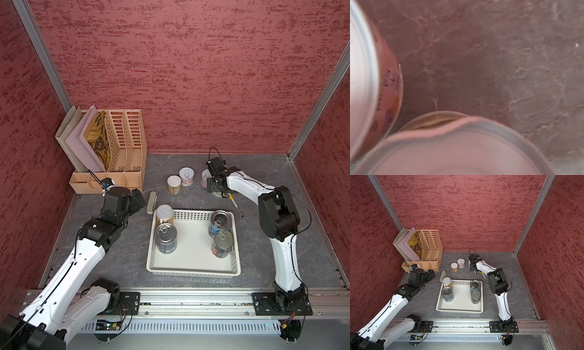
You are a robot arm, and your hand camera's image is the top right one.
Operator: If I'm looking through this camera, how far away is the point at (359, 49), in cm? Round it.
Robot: about 7 cm
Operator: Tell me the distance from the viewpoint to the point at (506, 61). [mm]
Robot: about 140 mm
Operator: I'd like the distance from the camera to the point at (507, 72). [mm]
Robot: about 140 mm
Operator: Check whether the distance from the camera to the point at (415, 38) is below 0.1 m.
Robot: no
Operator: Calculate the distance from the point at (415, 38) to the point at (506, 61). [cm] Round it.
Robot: about 5 cm
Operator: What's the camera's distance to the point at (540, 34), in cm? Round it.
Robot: about 14 cm
